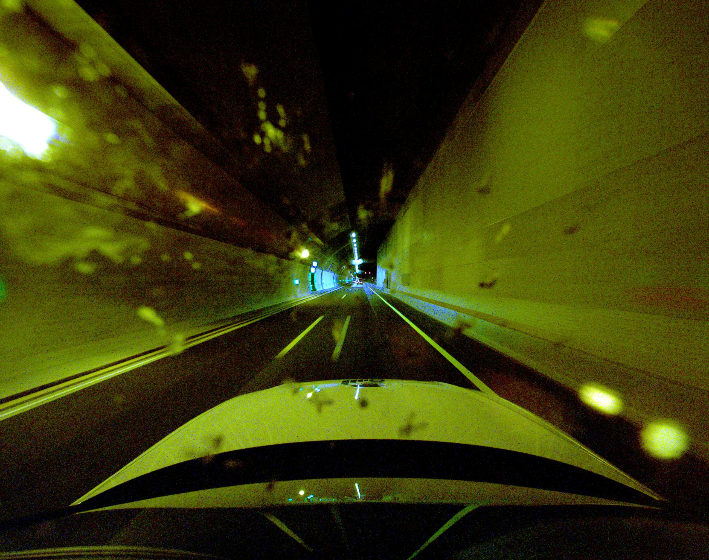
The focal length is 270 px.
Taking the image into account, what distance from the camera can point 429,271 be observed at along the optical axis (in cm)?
1436

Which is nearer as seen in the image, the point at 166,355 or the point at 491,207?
the point at 166,355

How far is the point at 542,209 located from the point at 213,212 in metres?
9.62

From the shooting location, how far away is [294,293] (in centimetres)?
2161

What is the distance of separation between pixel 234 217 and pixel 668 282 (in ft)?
38.2

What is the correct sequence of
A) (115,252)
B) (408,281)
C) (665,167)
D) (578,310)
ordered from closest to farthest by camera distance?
(665,167)
(578,310)
(115,252)
(408,281)

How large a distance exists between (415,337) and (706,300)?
494 cm

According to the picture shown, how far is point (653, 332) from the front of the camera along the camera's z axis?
3343 millimetres

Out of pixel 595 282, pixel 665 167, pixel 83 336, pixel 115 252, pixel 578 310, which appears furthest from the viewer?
pixel 115 252

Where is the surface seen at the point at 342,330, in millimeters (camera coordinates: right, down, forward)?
(-505, 1559, 8115)

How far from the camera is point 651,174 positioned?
3.41m

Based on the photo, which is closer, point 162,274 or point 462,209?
point 162,274

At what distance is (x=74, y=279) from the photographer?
5.29 m

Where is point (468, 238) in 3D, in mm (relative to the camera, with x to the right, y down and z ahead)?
(3795, -1366, 9196)

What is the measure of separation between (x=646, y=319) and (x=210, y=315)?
36.1 ft

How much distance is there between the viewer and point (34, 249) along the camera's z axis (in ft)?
15.2

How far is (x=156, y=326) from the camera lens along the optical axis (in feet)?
23.2

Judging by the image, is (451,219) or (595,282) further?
(451,219)

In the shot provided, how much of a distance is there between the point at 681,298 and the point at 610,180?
6.24 ft

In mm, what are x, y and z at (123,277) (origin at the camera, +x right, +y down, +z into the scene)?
(-5649, -26, 6361)

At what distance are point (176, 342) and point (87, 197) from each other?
11.6 feet

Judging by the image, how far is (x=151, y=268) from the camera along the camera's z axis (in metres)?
7.22

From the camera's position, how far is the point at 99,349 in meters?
5.43
